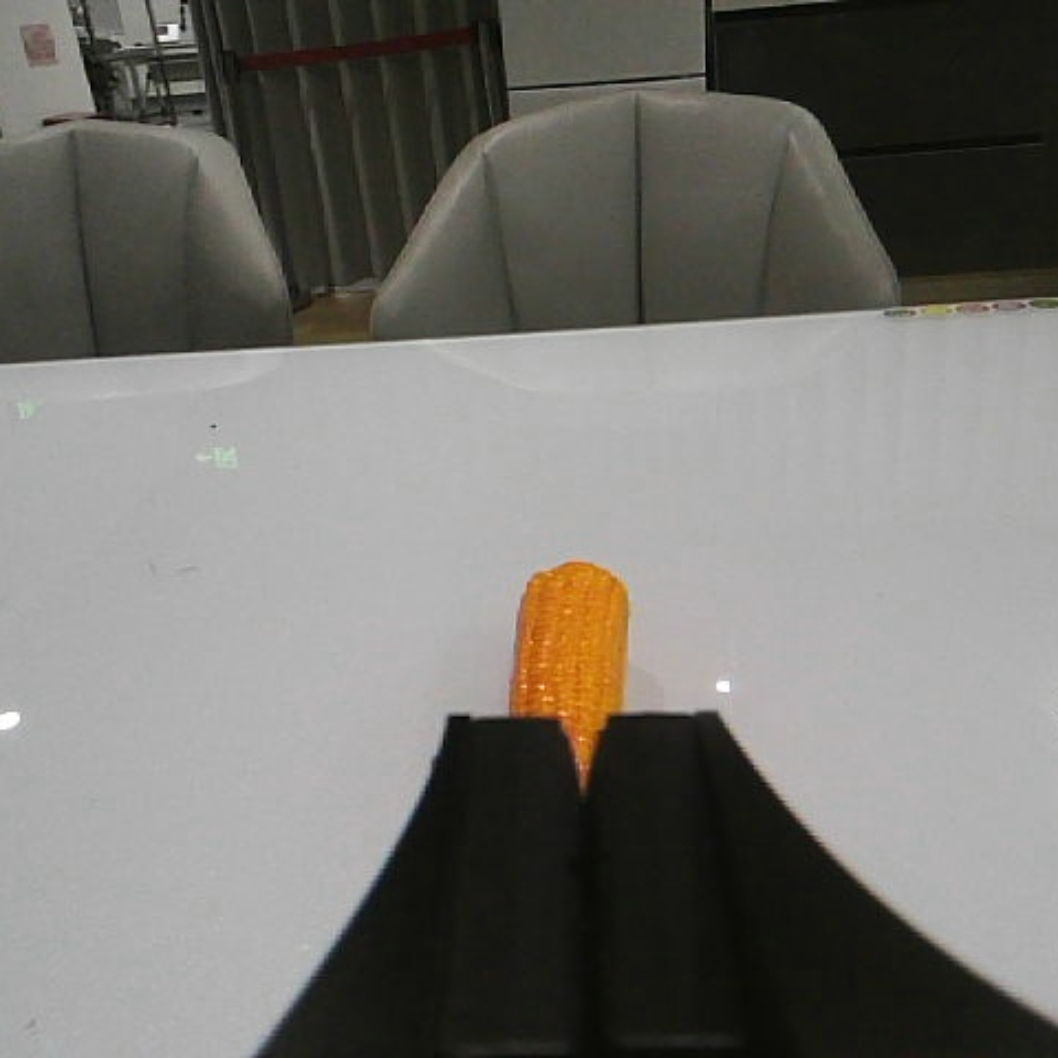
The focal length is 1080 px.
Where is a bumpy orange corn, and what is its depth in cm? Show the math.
Position in the image: (571, 627)
Endpoints: (515, 667), (625, 678)
Size in the image = sqrt((625 - 515)**2 + (678 - 667)**2) = 111 px
Physical size ~ 4.0 cm
Depth = focal length * physical size / size in the image = 1080 * 4.0 / 111 = 38.9 cm
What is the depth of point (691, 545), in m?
0.55
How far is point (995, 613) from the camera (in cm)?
47.2
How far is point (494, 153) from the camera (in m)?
1.05
